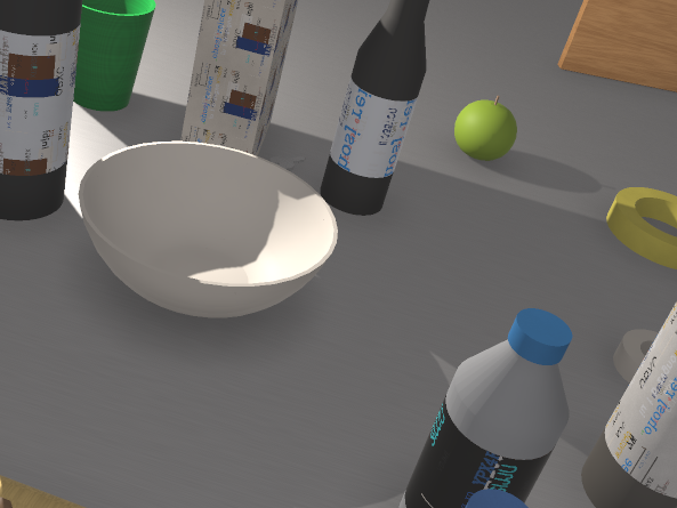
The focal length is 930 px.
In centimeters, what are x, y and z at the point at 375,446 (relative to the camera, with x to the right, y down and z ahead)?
(2.4, 12.5, 59.8)

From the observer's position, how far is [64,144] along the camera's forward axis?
697 mm

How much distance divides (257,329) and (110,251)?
4.90 inches

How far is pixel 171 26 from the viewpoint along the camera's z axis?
1.08 meters

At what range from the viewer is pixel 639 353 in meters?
0.73

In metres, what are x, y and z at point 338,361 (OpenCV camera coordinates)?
(0.000, 0.077, 0.660)

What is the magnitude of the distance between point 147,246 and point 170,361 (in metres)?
0.12

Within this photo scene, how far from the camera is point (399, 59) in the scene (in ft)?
2.48

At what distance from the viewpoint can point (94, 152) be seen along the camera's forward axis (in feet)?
2.66

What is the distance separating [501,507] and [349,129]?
468 mm

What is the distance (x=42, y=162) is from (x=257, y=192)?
0.16 m

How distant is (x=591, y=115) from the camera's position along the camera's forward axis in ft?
3.87

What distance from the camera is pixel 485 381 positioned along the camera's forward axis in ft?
1.58

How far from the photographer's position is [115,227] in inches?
27.04

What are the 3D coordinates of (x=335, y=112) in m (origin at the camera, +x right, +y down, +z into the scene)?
(-0.004, -0.152, 0.999)

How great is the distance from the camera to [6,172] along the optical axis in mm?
677
